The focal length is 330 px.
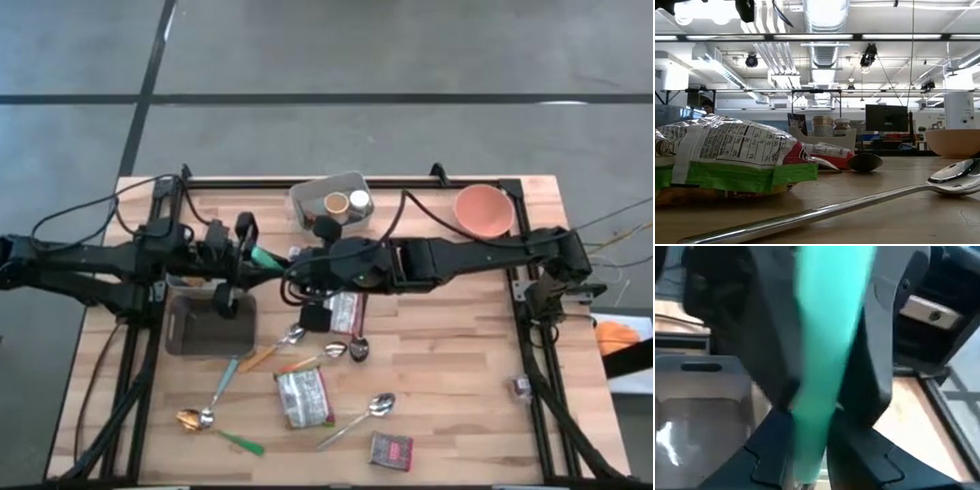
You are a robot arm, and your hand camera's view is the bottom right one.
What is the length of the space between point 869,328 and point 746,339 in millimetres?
36

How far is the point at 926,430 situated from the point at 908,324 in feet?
1.420

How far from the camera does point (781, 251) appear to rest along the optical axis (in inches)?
3.82

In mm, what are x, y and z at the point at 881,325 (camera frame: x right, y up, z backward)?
(18, 12, -95)

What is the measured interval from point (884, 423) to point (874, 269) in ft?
1.518

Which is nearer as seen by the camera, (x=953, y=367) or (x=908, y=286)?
(x=908, y=286)

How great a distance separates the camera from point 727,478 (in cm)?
6.1

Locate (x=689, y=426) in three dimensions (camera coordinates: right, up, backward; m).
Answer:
(-0.179, -0.083, -0.443)

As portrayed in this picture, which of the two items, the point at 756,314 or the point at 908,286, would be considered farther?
the point at 908,286

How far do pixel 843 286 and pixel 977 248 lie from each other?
377.4cm

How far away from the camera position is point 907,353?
0.578ft

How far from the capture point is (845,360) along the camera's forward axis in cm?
8.8

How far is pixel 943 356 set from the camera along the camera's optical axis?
178mm

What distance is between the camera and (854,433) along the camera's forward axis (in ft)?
0.284

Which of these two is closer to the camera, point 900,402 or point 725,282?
point 725,282

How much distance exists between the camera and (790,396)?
0.079 meters

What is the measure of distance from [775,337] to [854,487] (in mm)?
41

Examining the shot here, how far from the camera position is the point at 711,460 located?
419mm

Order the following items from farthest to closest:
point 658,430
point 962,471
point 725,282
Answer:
point 962,471 > point 658,430 > point 725,282

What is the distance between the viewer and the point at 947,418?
58.2cm

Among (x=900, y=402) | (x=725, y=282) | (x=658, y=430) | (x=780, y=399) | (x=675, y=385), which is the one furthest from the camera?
(x=900, y=402)

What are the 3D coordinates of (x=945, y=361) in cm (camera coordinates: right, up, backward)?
(6.6, 0.3, -17.9)
